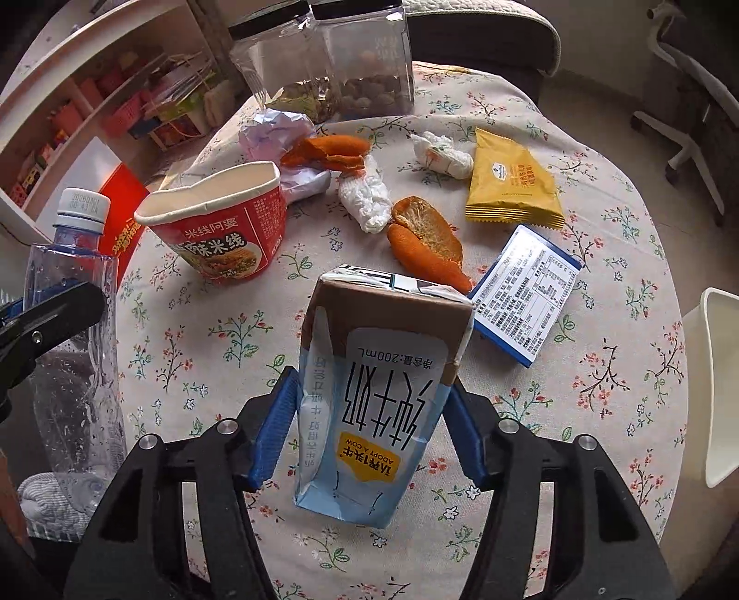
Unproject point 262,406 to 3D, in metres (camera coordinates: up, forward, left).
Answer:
(-0.035, 0.087, 0.036)

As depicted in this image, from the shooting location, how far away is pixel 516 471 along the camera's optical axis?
57mm

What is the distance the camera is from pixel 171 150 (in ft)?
3.054

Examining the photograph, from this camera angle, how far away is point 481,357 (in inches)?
6.62

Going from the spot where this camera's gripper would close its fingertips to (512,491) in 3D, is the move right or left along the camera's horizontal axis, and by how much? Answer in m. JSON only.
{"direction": "right", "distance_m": 0.033}

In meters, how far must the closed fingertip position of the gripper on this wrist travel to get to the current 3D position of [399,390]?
0.038

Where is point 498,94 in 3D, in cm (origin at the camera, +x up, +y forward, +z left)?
(27.4, 27.4, -17.0)

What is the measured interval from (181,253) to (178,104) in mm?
1040

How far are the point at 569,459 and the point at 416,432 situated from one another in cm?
5.6

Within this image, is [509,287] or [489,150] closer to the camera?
[509,287]

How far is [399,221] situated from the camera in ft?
0.679

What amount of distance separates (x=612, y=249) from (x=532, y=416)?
164 millimetres

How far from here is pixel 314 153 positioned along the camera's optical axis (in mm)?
202

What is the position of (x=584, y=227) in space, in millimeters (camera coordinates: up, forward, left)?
(65, 191, -187)

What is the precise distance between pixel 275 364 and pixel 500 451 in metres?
0.158

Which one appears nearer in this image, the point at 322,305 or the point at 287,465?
the point at 322,305

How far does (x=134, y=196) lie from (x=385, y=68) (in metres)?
0.640

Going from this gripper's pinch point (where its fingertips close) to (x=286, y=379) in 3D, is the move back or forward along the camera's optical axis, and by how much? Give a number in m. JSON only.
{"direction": "back", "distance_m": 0.027}

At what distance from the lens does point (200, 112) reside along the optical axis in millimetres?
809

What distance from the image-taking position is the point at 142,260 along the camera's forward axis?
26.2cm

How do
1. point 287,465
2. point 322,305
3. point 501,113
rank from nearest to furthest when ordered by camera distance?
1. point 322,305
2. point 287,465
3. point 501,113

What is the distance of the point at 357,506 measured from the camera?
10.5cm

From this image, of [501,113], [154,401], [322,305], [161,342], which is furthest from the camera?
[501,113]

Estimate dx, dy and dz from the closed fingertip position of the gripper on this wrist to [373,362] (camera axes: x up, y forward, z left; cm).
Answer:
(1.7, -3.8, 0.0)

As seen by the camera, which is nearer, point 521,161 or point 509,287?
point 509,287

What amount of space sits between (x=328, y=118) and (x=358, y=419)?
1.125 feet

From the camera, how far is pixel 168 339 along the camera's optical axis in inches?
8.34
